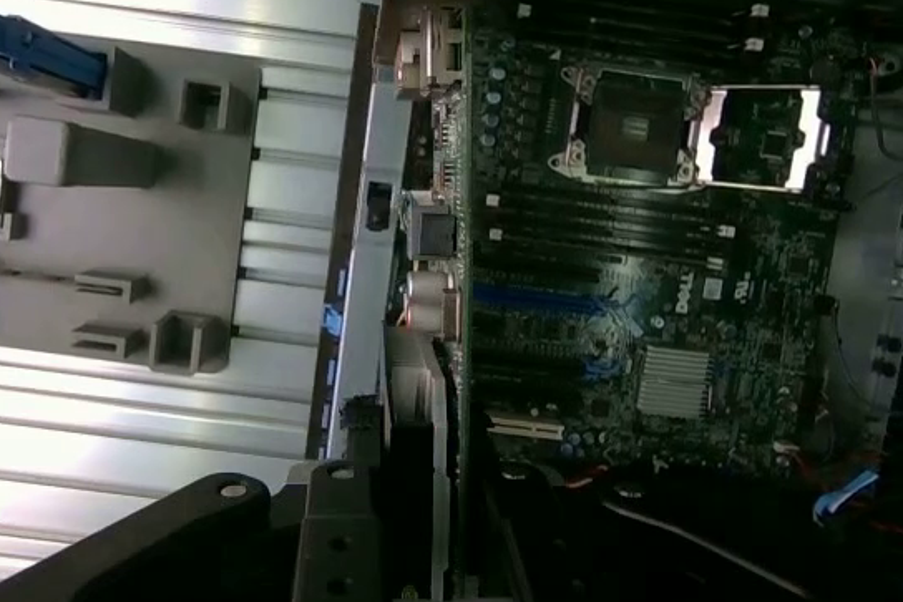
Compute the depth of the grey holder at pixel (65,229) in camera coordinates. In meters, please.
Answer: 0.426 m
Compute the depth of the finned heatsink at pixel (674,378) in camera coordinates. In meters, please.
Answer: 0.418 m
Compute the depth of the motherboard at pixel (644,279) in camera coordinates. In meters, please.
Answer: 0.418 m
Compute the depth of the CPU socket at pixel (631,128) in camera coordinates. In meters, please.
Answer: 0.409 m
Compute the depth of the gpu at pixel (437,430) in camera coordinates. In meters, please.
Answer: 0.122 m
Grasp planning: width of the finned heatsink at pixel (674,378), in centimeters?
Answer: 4.4 cm
